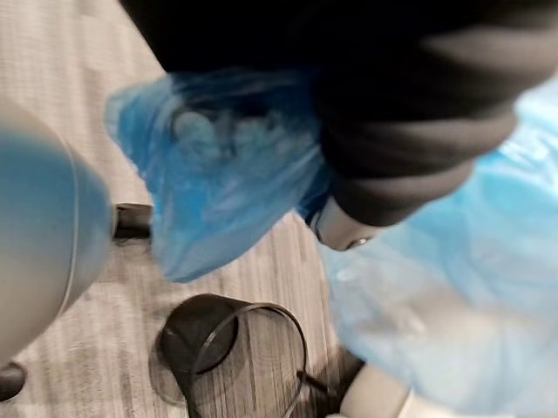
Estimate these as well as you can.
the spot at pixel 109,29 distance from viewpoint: 21.2 inches
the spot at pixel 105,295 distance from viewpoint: 21.0 inches
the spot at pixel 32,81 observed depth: 18.2 inches
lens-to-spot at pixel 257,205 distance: 4.1 inches
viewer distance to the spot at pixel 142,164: 4.6 inches
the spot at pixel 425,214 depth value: 7.1 inches
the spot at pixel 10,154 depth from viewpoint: 5.5 inches
